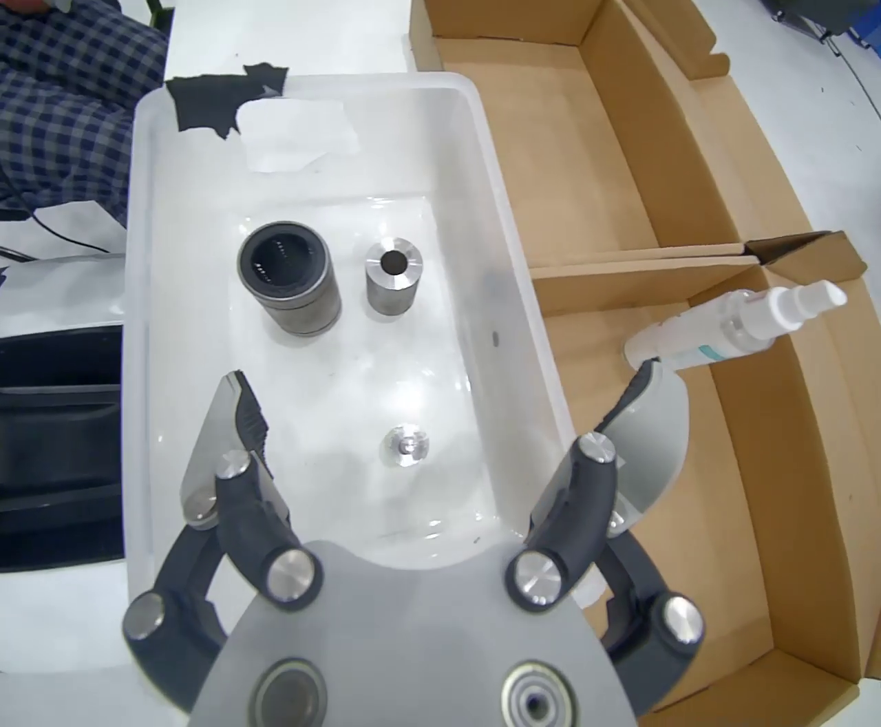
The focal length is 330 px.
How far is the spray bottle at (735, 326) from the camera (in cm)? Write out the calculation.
True size ~ 4.0 cm
Endpoints: (726, 293), (743, 356)
Size in the image = sqrt((743 - 726)**2 + (356 - 293)**2) = 65 px
Distance = focal length * true size / size in the image = 330 * 4.0 / 65 = 20.3 cm
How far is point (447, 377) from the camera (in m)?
0.257
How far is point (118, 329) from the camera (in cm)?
44.9
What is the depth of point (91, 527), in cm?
46.0
